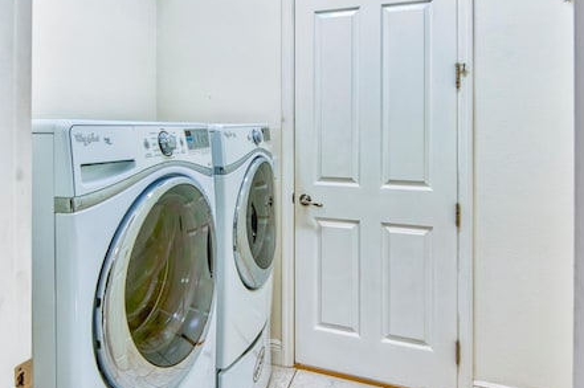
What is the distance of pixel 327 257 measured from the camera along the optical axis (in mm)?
2306

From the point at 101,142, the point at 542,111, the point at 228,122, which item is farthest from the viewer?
the point at 228,122

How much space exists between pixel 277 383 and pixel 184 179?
1.40 meters

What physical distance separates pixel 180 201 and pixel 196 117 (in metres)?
1.27

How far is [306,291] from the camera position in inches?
92.2

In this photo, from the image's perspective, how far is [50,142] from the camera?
906mm

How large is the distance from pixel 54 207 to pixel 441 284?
1746 millimetres

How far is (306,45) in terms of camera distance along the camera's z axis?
89.5 inches

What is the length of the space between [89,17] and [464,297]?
2073 mm

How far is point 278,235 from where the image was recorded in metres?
2.34

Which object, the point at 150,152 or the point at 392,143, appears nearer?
the point at 150,152

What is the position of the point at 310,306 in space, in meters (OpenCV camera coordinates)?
(0.09, 0.57, 2.34)

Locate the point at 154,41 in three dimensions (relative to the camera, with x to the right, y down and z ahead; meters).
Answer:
(-0.75, -0.83, 2.47)

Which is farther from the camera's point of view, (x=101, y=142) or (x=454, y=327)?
(x=454, y=327)

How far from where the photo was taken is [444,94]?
2106mm

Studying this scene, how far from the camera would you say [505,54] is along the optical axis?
201 centimetres

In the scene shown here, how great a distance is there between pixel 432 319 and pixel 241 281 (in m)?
0.99

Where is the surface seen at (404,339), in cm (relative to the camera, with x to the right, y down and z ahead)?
(52, 69, 221)

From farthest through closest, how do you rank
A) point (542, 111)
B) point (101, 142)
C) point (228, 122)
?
point (228, 122)
point (542, 111)
point (101, 142)

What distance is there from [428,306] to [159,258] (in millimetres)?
1387

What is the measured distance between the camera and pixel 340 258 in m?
2.29

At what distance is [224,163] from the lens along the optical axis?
154 cm

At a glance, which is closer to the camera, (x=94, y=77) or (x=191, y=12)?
(x=94, y=77)
